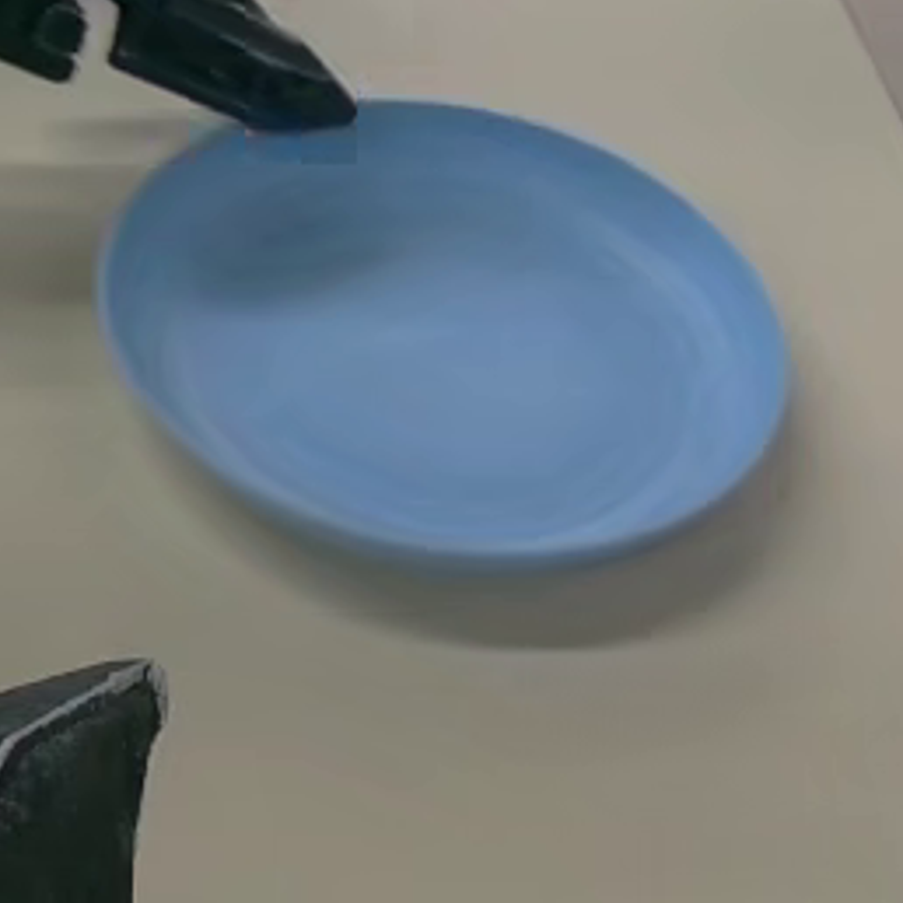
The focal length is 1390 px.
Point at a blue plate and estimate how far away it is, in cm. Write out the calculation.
Location: (439, 334)
Edge pixels: (100, 288), (790, 380)
Span in the image = √((790 − 100)² + (380 − 288)²) = 696 px
Actual span ≈ 19.0 cm
Distance from the camera = focal length × actual span / span in the image = 1390 × 19.0 / 696 = 37.9 cm
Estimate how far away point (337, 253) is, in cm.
41.1
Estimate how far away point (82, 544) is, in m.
0.32
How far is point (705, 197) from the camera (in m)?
0.48
